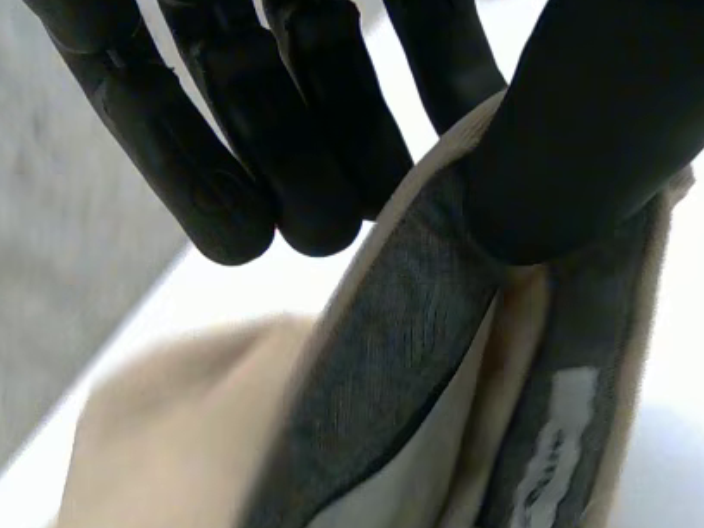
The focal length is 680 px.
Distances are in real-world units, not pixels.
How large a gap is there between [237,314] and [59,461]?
0.169 metres

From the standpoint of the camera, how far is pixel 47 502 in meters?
0.457

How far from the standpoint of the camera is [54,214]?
0.595 m

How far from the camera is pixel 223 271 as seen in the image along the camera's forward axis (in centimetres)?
55.0

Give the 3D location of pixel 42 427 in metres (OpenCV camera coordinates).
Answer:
(-0.250, 0.132, 0.562)

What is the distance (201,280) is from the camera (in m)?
0.570

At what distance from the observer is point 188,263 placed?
624mm

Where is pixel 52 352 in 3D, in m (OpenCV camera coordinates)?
(-0.249, 0.074, 0.581)

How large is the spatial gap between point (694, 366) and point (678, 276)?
0.135 ft

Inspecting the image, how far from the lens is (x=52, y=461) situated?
19.65 inches

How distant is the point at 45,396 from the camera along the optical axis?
57.2 centimetres

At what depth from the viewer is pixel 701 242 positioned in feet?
0.773
